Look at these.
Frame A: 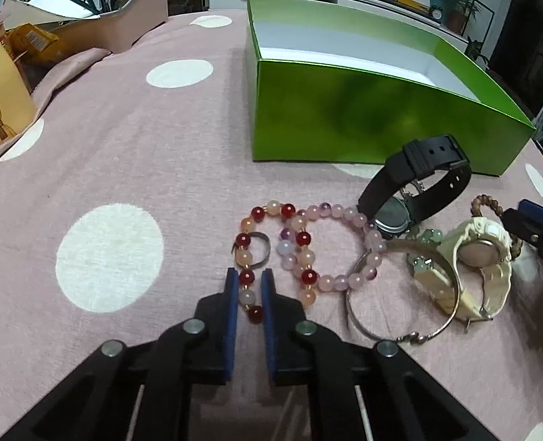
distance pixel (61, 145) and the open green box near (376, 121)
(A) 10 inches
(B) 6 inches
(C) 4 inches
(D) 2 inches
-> A
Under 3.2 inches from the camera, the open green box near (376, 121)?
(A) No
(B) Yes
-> A
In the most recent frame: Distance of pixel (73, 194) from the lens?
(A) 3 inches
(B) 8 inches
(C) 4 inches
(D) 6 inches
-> D
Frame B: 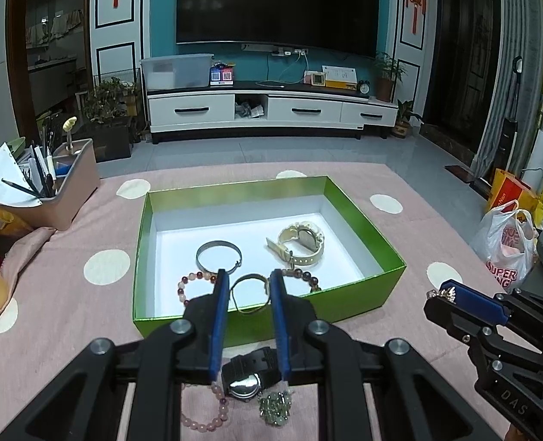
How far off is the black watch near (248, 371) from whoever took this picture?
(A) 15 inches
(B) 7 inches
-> B
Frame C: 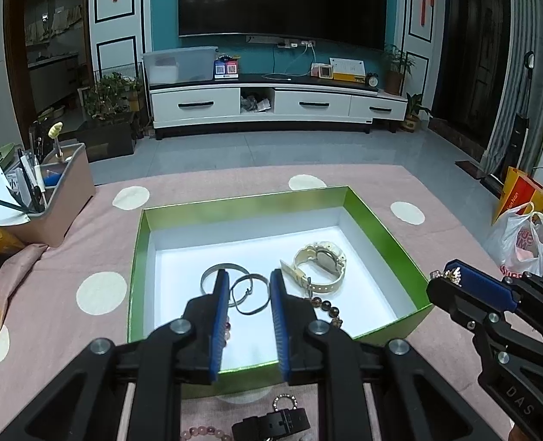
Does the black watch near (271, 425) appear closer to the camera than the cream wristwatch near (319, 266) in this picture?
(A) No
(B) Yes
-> B
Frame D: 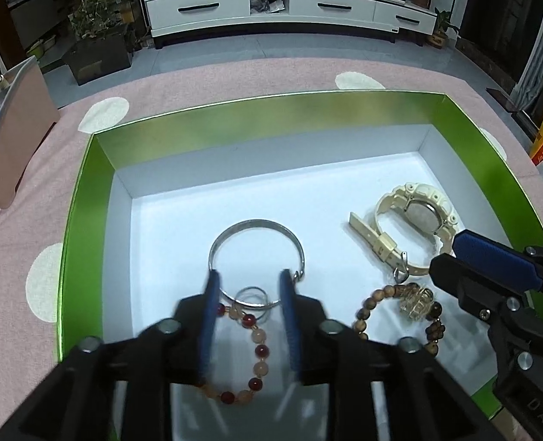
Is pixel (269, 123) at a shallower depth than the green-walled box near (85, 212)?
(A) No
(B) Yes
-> A
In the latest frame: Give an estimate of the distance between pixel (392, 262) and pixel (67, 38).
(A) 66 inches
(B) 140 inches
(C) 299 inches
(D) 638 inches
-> B
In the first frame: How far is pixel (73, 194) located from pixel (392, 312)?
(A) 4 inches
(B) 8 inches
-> B
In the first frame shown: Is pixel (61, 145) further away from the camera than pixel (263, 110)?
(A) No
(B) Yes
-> B
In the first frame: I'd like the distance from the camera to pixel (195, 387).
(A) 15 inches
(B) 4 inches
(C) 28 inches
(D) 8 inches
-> B
